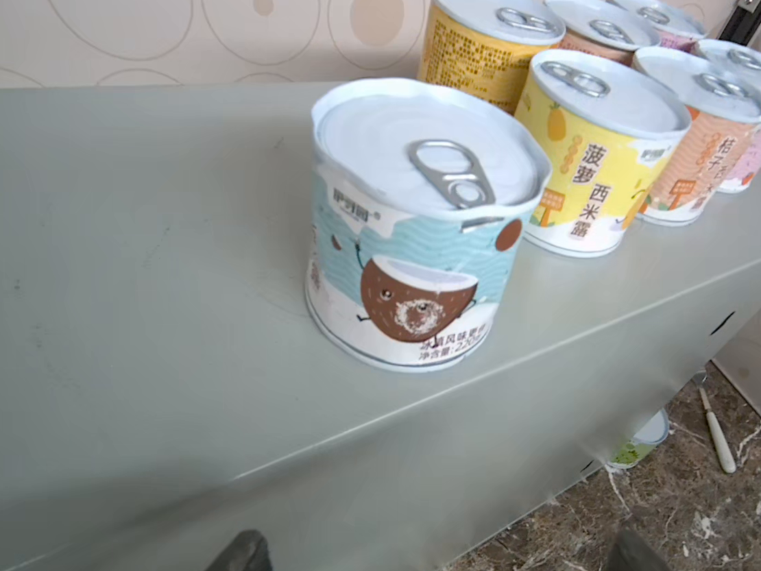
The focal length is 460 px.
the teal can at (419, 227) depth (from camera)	11.8 centimeters.
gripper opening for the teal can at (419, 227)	6.3 centimeters.
